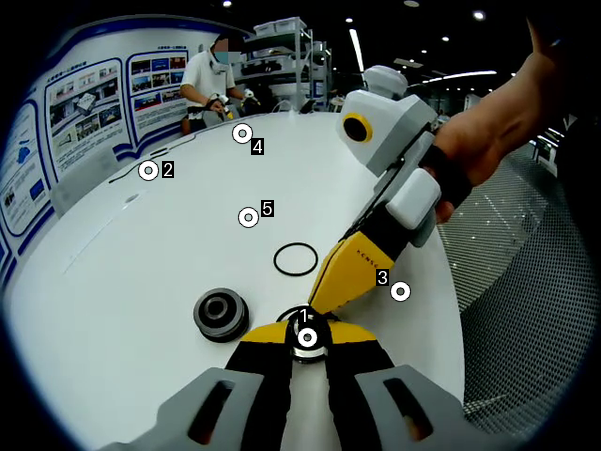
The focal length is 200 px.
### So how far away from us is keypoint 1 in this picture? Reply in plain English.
It's 11.5 cm away.

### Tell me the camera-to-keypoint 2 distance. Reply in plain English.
It's about 49.8 cm away.

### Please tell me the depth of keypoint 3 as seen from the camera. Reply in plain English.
Maybe 15.8 cm.

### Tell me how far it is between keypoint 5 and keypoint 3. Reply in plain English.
Around 19.9 cm, point to point.

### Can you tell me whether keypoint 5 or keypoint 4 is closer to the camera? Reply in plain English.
The closer one is keypoint 5.

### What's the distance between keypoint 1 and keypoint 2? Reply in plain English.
71.1 cm

